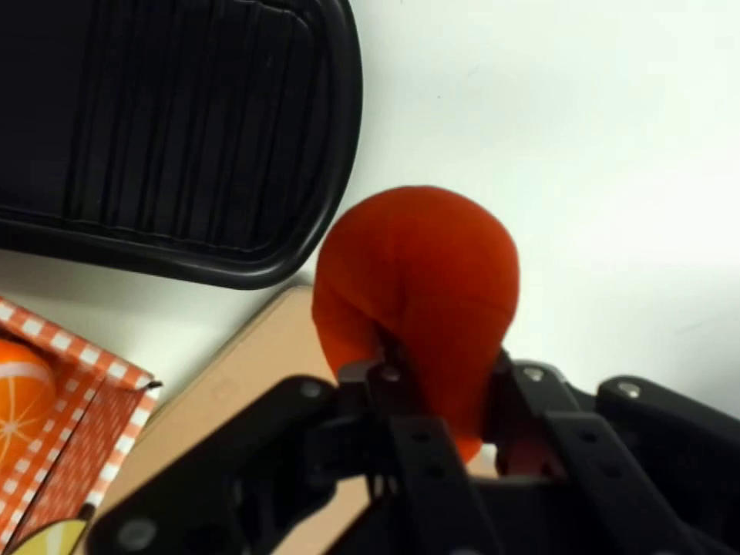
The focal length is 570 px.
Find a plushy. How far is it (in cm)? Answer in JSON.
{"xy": [424, 265], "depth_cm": 13.8}
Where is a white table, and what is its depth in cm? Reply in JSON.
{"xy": [597, 155], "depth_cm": 30.8}
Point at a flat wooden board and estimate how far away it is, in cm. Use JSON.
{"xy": [266, 348], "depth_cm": 29.0}
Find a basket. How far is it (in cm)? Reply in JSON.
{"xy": [89, 355], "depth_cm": 20.5}
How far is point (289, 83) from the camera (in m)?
0.28
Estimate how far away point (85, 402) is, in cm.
28.8
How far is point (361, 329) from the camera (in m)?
0.15
